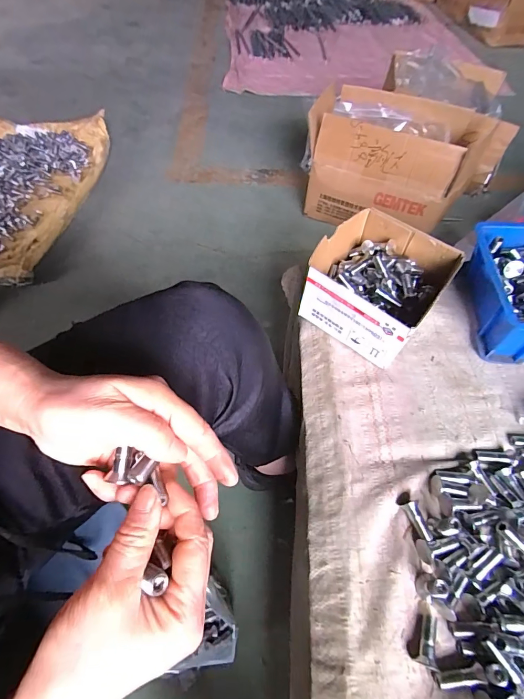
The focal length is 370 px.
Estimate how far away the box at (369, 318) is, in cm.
44.8
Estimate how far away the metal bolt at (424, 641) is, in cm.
28.8
